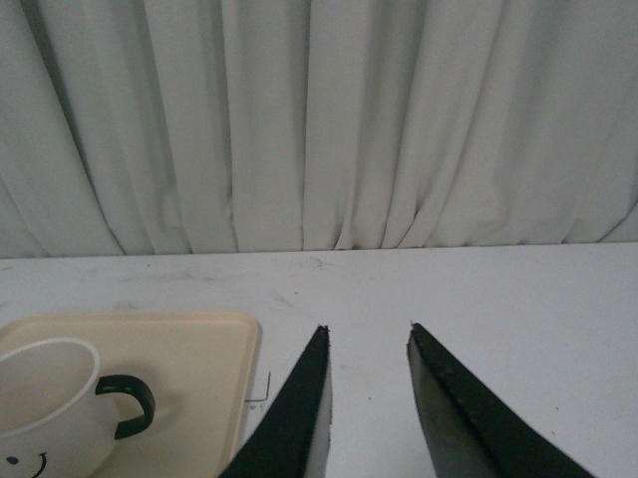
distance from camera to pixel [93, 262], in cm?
roughly 60.7 cm
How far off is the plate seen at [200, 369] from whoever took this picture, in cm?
roughly 42.6 cm
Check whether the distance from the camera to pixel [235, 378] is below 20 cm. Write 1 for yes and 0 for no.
0
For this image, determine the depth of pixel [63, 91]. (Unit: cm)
roughly 47.2 cm
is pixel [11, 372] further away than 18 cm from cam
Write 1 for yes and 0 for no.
1
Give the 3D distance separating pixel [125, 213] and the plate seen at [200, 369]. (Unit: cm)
roughly 27.4 cm
